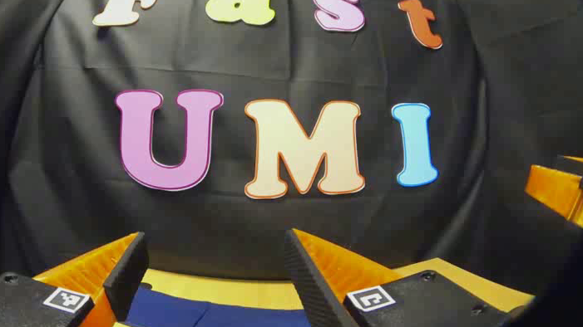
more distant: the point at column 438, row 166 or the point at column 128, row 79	the point at column 438, row 166
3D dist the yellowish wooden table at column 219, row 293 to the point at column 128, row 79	83.1 centimeters
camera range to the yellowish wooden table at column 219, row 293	69.8 centimeters
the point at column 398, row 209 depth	90.1 centimeters
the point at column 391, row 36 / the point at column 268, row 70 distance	57.3 centimeters
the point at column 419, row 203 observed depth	91.6 centimeters
